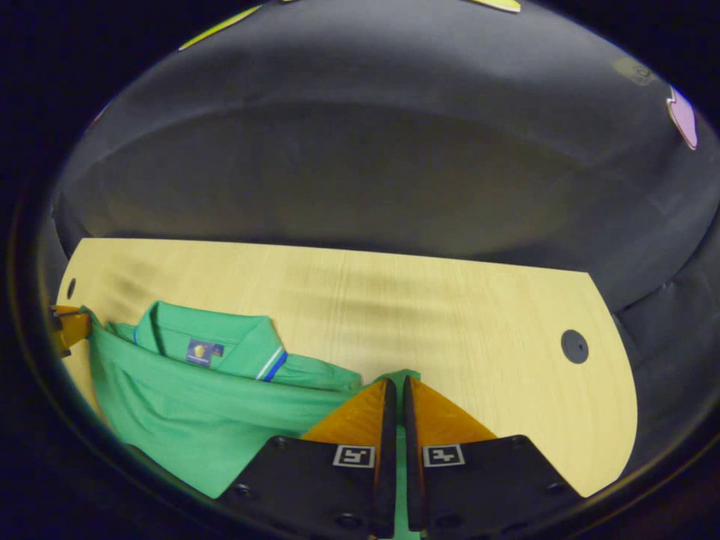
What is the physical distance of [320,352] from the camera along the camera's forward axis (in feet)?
0.662

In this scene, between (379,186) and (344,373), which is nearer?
(344,373)

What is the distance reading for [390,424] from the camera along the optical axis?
87 mm

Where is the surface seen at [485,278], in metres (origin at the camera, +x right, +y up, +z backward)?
(0.155, -0.012, -0.272)

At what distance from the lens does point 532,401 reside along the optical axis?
160 millimetres

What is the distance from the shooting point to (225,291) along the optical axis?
0.780 feet

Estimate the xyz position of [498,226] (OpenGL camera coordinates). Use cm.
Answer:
(15.9, 5.9, -24.5)

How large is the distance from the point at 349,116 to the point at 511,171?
159 millimetres

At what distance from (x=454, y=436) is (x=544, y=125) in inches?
10.45

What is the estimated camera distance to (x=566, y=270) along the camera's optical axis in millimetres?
297

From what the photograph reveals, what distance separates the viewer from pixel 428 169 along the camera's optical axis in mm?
196

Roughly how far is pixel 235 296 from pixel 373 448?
222 mm

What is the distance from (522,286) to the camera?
0.265 m

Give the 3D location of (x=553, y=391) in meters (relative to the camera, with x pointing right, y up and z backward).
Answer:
(0.200, -0.148, -0.164)

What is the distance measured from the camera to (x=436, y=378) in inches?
7.37

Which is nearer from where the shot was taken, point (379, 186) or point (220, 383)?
point (220, 383)

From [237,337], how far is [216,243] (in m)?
0.162

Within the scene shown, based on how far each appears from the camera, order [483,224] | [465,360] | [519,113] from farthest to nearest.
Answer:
[483,224], [465,360], [519,113]

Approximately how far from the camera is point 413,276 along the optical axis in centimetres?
26.8

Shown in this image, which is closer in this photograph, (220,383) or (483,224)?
(220,383)

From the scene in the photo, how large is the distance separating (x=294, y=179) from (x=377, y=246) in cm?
13.2

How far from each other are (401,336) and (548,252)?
257 mm

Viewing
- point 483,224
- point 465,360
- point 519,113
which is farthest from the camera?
point 483,224
